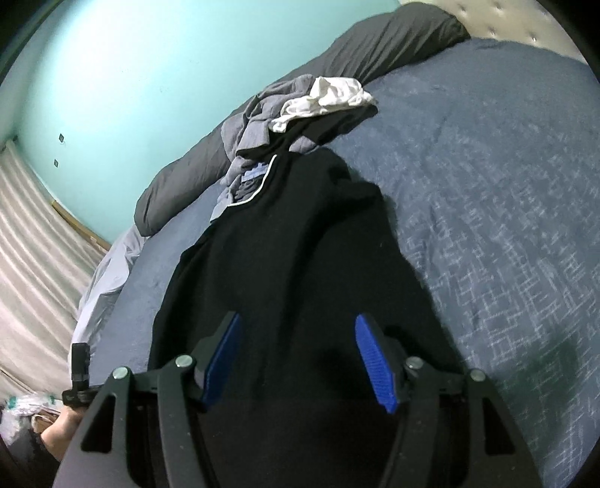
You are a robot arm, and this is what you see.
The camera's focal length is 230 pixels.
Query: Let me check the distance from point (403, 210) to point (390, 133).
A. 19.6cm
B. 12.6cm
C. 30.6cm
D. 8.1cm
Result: A
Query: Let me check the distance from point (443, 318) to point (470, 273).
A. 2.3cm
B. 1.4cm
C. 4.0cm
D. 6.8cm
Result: C
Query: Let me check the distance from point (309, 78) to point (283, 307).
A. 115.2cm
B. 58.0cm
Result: B
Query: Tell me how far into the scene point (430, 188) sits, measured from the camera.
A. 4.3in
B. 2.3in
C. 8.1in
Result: C
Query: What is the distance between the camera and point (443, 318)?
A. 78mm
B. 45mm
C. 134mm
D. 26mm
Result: C
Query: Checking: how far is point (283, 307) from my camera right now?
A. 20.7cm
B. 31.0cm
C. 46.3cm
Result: A
